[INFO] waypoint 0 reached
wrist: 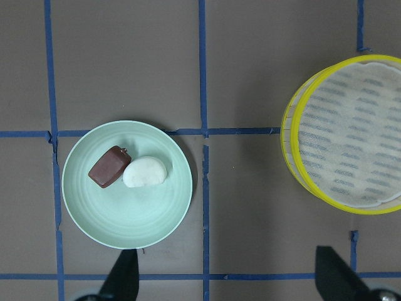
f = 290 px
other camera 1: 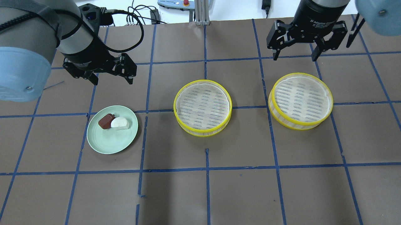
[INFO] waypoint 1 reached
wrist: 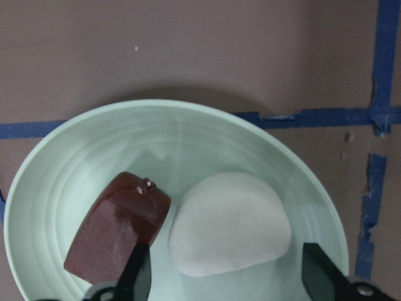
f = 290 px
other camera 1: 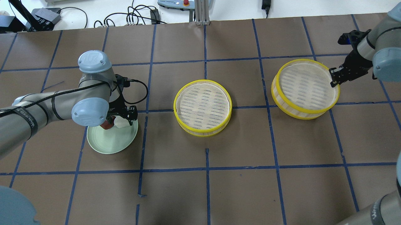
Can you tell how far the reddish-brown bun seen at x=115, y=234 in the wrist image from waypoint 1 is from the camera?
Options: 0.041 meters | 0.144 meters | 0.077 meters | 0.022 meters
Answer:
0.144 meters
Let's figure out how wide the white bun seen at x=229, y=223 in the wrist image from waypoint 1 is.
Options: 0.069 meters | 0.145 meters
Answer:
0.069 meters
